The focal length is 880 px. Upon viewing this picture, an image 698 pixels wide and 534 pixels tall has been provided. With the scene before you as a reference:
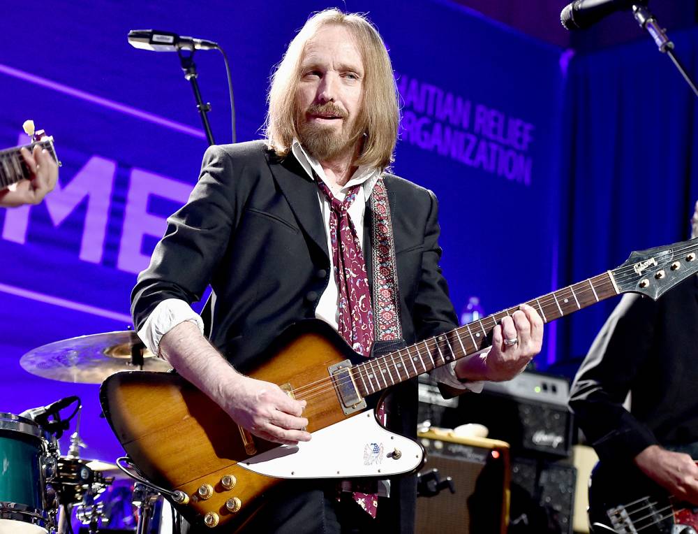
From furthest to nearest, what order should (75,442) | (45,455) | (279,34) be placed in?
(279,34)
(75,442)
(45,455)

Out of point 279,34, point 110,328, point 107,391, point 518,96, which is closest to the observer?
point 107,391

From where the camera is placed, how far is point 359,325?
247cm

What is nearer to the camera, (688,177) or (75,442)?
(75,442)

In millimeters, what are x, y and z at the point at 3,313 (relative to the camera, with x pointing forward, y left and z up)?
(4508, 1758, -236)

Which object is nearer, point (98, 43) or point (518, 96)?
point (98, 43)

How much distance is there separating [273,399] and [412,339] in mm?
600

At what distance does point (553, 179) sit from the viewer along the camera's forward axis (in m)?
7.24

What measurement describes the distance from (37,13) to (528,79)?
12.9ft

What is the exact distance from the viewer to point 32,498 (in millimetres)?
3182

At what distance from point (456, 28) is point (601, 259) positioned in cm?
210

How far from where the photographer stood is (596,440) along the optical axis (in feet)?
12.8

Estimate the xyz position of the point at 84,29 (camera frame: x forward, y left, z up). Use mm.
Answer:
(4918, 1472, 1321)

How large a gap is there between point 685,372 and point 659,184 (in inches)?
118

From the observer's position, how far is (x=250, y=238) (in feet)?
8.09

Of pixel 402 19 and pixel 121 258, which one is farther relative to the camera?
pixel 402 19

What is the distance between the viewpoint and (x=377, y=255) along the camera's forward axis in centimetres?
260

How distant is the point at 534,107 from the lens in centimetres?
714

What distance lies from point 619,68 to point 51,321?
476 centimetres

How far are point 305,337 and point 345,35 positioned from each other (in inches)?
39.9

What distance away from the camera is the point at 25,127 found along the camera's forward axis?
2.33m

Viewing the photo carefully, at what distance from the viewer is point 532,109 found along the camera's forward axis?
712 centimetres

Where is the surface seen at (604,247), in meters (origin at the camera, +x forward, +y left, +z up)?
(6.78, -1.96, 0.15)
